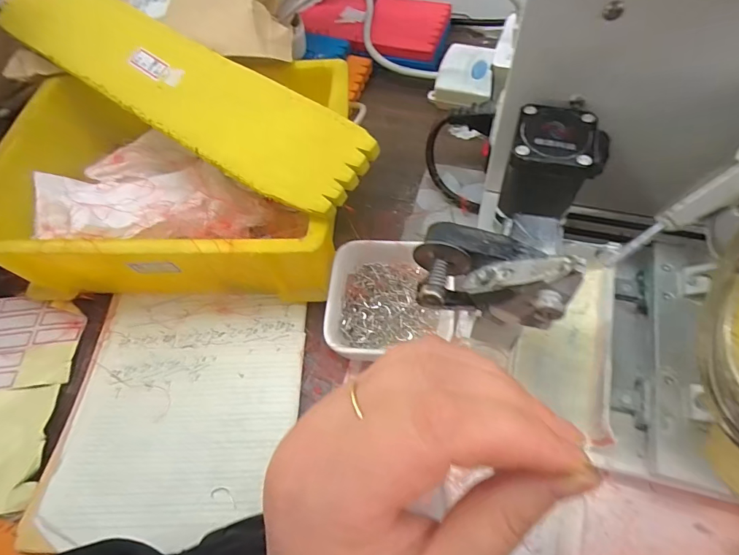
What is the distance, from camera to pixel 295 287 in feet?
0.977

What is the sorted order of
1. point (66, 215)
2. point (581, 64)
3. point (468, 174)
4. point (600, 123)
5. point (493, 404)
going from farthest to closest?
point (468, 174) → point (66, 215) → point (600, 123) → point (581, 64) → point (493, 404)

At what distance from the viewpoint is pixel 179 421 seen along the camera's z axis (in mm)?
273

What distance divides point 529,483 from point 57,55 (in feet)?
1.344

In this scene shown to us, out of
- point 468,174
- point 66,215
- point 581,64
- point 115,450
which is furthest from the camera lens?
point 468,174

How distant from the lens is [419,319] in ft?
0.932

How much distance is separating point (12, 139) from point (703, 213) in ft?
1.363

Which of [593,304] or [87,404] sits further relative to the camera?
[87,404]

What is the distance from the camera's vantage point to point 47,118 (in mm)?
342

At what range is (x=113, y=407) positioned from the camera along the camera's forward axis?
279 millimetres

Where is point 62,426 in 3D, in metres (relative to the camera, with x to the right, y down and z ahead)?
(-0.197, 0.096, 0.279)

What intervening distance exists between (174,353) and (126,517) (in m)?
0.099

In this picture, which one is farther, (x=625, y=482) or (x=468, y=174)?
(x=468, y=174)

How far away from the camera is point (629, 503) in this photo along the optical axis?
0.229m

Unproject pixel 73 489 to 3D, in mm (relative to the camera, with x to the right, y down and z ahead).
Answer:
(-173, 124, 254)

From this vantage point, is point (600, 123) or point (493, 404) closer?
point (493, 404)

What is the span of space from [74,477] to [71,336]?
105 mm

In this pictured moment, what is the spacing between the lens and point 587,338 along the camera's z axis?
0.250 metres

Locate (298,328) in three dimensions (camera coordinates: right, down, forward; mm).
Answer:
(-49, 36, 298)

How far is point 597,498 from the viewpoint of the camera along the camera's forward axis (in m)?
0.231

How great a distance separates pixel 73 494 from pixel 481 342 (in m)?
0.255

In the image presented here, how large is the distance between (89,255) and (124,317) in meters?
0.065

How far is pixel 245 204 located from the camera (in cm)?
32.2
